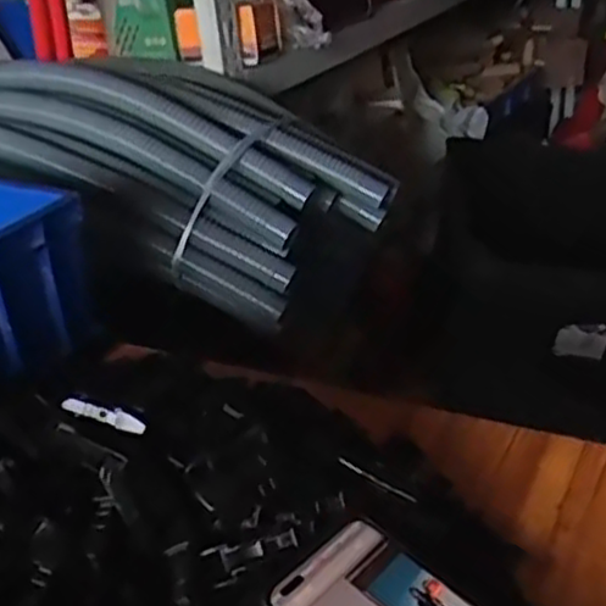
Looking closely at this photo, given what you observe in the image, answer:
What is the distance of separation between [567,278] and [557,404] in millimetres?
240

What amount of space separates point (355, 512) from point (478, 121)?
1525 mm

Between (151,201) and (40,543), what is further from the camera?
(151,201)

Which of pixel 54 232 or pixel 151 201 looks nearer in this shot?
pixel 54 232

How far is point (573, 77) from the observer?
7.575 feet

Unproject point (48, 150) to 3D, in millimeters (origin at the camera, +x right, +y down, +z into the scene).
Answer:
(-256, -153, 869)

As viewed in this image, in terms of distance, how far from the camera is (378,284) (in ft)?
4.745

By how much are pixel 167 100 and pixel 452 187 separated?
0.710 metres

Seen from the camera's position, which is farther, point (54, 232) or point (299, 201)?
point (299, 201)

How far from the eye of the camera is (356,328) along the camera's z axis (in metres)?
1.484

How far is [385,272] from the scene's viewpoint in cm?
143.5

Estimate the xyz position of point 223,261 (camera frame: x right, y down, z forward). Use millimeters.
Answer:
(-79, -41, 842)

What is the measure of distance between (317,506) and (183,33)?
2.798 ft

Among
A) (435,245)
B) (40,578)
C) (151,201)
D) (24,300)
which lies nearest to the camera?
(40,578)

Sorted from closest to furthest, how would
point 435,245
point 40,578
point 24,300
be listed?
point 40,578 < point 24,300 < point 435,245

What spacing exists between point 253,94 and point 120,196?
0.248 m

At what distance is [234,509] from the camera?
15.43 inches

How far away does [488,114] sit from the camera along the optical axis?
1834mm

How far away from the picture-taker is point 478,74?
79.90 inches

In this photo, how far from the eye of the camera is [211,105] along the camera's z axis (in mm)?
951

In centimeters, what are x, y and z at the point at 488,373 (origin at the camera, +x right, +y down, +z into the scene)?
(32.9, 12.5, 142.3)

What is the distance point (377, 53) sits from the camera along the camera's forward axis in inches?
57.20

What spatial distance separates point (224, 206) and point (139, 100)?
17.3 cm
